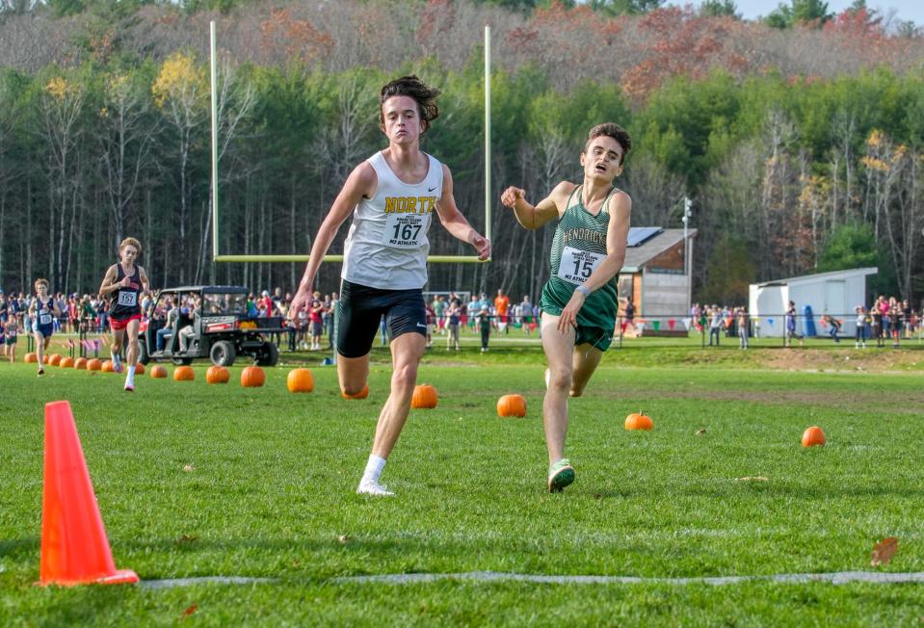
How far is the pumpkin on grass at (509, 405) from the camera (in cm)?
1357.0
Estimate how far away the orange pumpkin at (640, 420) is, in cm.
1208.6
